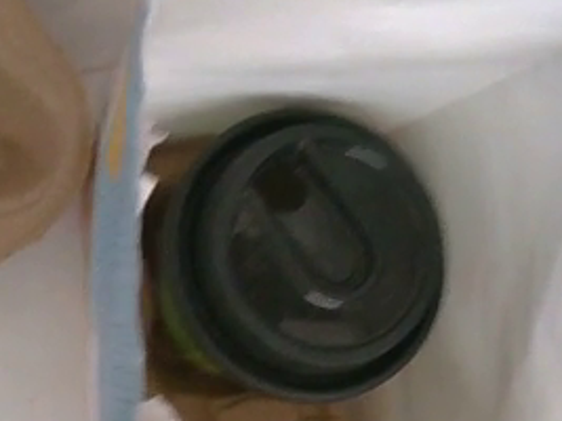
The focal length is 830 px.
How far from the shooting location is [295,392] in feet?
0.79

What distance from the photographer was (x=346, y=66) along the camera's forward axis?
0.23 meters

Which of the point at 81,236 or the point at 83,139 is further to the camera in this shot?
the point at 81,236

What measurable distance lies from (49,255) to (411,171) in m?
0.16

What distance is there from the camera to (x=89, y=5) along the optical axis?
35.4 centimetres

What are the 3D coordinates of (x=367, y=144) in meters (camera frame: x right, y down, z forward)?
(0.026, -0.019, 0.252)

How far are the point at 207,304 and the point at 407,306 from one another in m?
0.06

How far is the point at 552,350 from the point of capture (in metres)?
0.23

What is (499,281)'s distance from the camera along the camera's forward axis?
10.05 inches

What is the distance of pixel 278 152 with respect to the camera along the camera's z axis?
0.796ft

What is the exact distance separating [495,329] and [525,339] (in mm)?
17

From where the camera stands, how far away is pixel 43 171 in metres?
0.26

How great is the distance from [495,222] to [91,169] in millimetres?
130

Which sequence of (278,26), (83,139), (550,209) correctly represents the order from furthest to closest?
(83,139), (550,209), (278,26)

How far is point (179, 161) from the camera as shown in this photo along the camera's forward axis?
26.9 cm

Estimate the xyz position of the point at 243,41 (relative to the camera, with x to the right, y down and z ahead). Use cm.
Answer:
(-0.9, -3.8, 19.7)

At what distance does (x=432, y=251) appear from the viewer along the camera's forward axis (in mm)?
252

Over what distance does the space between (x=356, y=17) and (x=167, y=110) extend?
0.07 meters

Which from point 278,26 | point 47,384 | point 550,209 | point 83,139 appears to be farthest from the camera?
point 47,384

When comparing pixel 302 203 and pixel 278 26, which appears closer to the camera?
pixel 278 26

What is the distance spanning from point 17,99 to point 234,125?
70 mm

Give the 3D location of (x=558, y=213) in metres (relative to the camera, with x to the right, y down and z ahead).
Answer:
(0.074, 0.001, 0.223)
